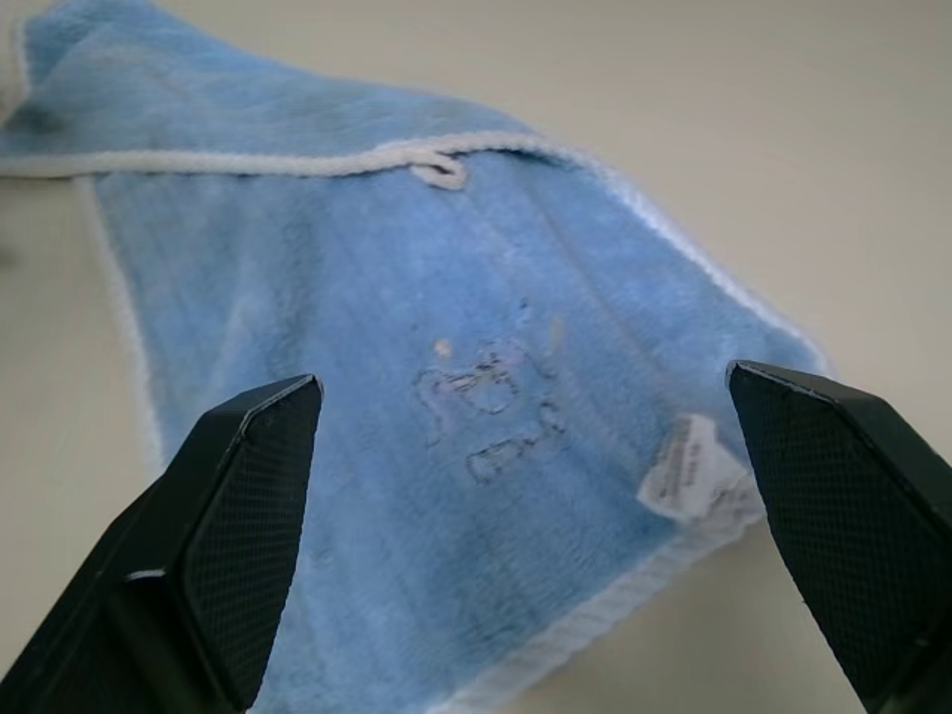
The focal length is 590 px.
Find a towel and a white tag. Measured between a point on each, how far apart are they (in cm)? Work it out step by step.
Towel: pixel (521, 341), depth ≈ 19.7 cm
White tag: pixel (692, 472), depth ≈ 16.1 cm
Gap across the image ≈ 5.7 cm
Depth gap = 19.7 - 16.1 = 3.6 cm
Straight-line distance = √(gap across the image² + depth gap²) = √(5.7² + 3.6²) = 6.7 cm
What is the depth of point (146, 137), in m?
0.304
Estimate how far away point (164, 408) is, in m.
0.192
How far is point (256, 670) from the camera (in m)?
0.070
